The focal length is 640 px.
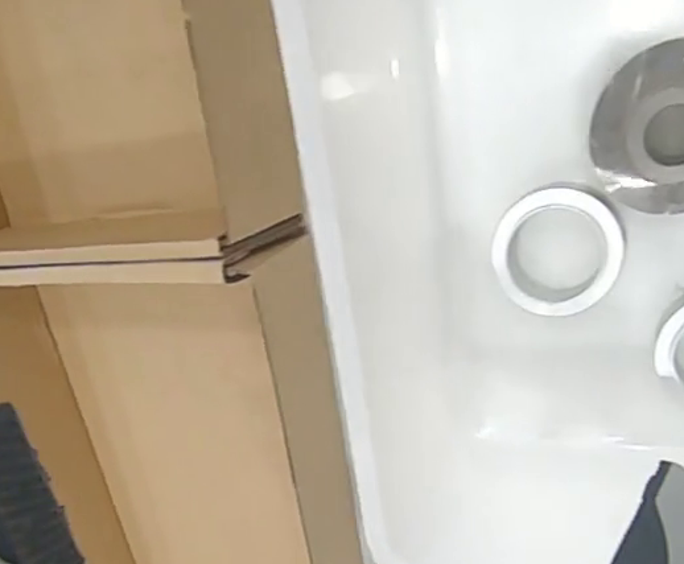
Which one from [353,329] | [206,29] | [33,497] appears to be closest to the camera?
[33,497]

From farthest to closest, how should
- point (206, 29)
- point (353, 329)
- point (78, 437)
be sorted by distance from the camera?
point (78, 437) → point (353, 329) → point (206, 29)

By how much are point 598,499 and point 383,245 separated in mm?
155

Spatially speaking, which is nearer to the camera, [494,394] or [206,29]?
[206,29]

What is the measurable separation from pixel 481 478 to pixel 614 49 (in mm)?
189

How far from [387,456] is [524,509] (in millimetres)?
75

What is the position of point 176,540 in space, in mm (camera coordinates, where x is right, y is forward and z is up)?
(-119, 421, -181)

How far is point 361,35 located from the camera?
27.6 centimetres

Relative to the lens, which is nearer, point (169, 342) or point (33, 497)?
point (33, 497)

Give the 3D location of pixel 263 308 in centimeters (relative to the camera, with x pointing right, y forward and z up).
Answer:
(-3.1, 25.7, -1.1)

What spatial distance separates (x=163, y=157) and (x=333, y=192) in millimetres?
94

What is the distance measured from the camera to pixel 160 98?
1.063ft

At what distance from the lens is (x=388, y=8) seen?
26.9 cm

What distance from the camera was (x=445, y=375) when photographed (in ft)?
0.983

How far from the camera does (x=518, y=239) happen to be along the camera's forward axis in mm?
266

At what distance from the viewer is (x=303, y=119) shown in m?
0.296

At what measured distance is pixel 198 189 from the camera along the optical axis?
0.330 meters

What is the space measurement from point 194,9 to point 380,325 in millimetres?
148

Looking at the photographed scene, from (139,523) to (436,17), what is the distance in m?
0.369

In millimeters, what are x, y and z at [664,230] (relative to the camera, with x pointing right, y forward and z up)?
(121, 246, 19)

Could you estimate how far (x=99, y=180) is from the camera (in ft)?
1.163

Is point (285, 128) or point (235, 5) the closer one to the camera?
point (235, 5)

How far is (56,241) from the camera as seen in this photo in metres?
0.314
